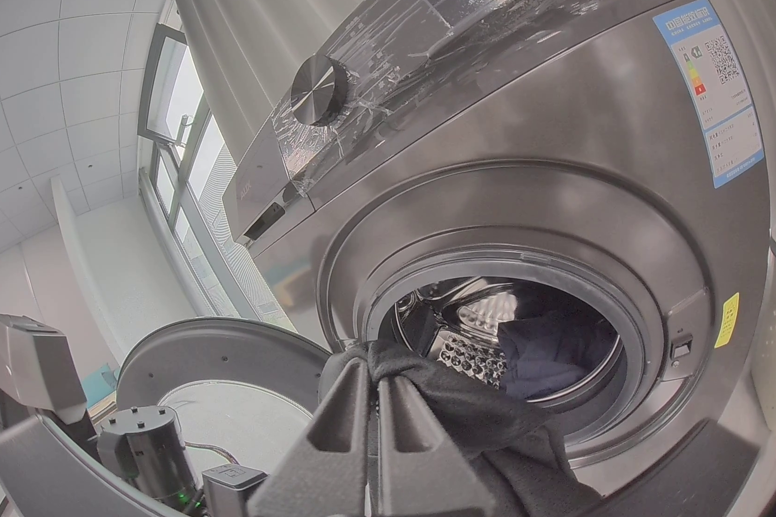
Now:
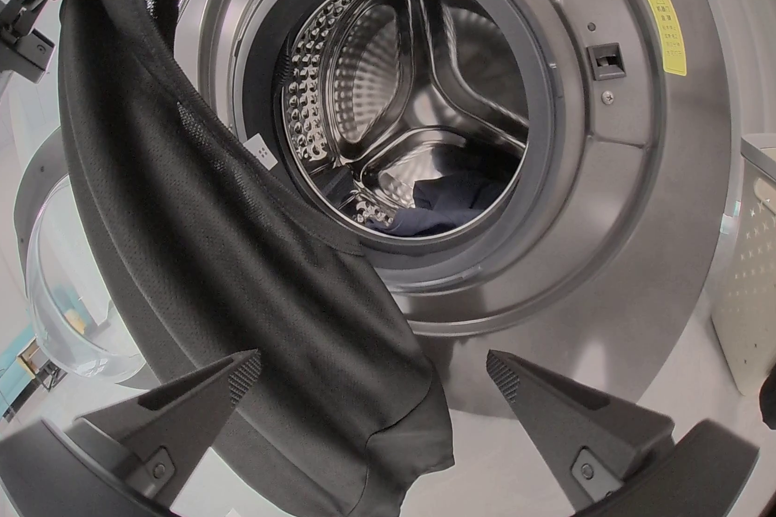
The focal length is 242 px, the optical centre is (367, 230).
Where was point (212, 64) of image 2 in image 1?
[333, 292]
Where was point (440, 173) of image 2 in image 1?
[519, 312]
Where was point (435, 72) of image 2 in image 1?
hidden
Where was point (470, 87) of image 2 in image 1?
hidden
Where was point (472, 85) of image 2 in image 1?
hidden
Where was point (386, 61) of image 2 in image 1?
hidden
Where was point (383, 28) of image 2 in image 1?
hidden
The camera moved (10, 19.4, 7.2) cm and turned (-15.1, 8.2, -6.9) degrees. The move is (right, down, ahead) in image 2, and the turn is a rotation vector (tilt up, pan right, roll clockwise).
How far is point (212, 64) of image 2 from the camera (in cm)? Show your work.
Match in image 1: (333, 292)
Lens distortion: too large to triangulate
Depth ≈ 22.7 cm
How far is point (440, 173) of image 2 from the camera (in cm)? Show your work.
Match in image 1: (519, 312)
Lens distortion: too large to triangulate
Depth ≈ 46.2 cm
